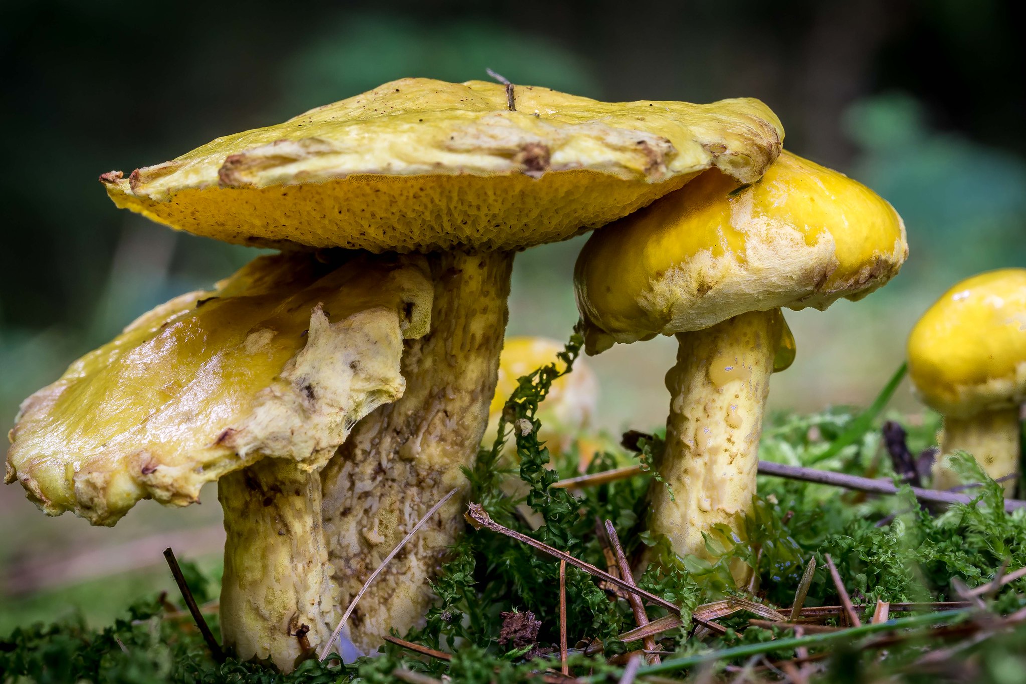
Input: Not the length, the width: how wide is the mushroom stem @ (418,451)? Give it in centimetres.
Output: 1.8cm
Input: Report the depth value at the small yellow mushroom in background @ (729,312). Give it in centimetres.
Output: 11.7cm
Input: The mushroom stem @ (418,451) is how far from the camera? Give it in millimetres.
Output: 134mm
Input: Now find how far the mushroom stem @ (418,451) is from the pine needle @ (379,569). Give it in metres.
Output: 0.017m
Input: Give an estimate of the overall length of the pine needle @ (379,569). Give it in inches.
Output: 1.2in
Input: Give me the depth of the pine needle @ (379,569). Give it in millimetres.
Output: 129mm
